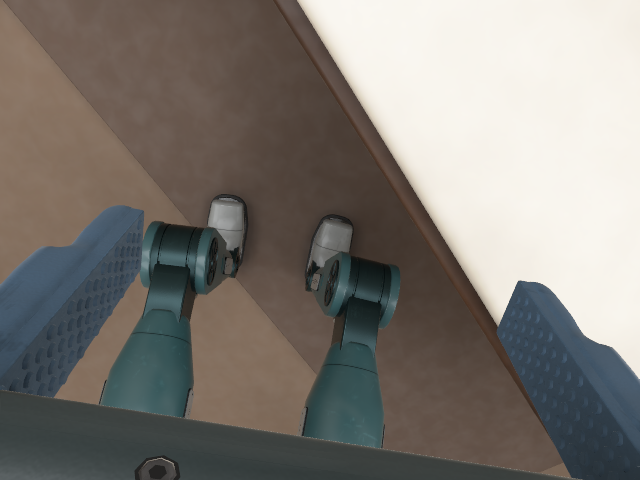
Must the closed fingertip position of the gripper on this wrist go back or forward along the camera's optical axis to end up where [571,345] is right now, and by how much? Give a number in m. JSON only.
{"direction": "back", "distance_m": 0.029}

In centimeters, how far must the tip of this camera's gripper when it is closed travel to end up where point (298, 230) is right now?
108.6

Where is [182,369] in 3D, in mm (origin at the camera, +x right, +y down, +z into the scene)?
(-181, 170, 667)

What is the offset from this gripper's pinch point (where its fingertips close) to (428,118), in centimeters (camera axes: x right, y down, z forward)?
(8.0, -10.3, 23.6)

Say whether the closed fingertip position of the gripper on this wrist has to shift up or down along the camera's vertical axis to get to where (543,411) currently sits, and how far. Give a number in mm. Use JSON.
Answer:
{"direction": "down", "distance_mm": 32}

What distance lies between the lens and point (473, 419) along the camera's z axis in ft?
4.901

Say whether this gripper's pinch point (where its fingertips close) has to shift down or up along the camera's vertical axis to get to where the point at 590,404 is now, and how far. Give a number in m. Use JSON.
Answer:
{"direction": "down", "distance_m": 0.025}

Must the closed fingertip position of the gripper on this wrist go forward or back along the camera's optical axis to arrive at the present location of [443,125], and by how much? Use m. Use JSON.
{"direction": "forward", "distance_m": 0.238}

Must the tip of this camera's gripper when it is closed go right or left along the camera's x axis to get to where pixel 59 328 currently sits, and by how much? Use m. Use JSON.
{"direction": "left", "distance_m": 0.053}

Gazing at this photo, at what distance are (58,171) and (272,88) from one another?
544 mm

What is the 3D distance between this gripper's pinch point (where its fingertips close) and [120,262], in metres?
0.059

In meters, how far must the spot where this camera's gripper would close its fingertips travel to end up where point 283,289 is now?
1.166

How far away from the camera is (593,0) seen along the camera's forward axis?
0.353 meters

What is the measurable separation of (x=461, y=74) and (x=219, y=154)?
33.60 inches

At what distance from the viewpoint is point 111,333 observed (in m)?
1.382

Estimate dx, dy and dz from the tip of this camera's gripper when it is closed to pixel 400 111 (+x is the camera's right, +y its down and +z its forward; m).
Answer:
(0.058, -0.108, 0.234)

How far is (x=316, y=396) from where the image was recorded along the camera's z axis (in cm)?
68.0

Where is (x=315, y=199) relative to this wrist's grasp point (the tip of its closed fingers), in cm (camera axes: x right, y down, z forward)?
(-1.4, -10.6, 105.0)

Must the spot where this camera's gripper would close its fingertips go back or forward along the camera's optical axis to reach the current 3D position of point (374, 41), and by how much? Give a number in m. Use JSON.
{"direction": "forward", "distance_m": 0.213}

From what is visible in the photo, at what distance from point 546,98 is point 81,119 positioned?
1043 millimetres
